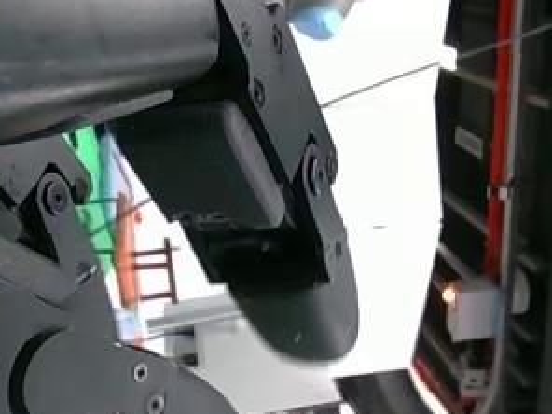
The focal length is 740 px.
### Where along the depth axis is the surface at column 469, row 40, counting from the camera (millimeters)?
4674 mm

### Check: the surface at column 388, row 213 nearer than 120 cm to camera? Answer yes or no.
no

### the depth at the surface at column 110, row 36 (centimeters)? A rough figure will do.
8 cm

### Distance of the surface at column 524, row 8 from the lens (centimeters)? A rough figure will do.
401 cm

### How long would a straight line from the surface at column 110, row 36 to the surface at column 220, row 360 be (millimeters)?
1544 mm

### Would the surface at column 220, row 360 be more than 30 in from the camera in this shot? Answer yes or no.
yes

